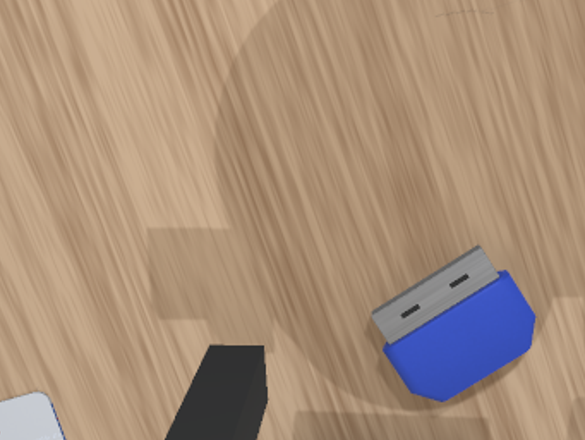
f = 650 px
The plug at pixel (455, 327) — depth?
15.2 centimeters.

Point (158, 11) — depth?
16.1 centimeters.

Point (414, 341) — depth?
15.4 centimeters.

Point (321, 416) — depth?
17.0 centimeters.

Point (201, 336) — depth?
17.1 centimeters.

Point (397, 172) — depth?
15.8 centimeters.

